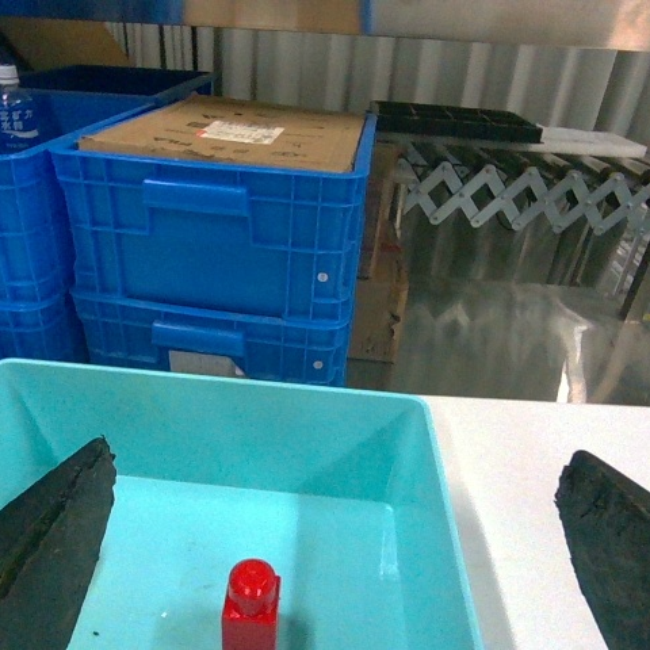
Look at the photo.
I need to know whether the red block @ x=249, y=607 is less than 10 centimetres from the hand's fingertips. No
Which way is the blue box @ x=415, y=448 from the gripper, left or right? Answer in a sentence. Compared with the jaws, the blue box @ x=415, y=448 is off to the right.
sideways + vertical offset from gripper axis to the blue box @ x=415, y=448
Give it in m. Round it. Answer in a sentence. Move the gripper 0.08 metres to the right and 0.19 metres down.
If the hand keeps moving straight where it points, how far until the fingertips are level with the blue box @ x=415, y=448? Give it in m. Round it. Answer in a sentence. Along where the gripper points, the separation between its tips and the blue box @ x=415, y=448 is 0.21 metres.
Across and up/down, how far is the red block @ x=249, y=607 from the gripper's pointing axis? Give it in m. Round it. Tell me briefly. You'd move 0.03 metres to the left and 0.21 metres down.
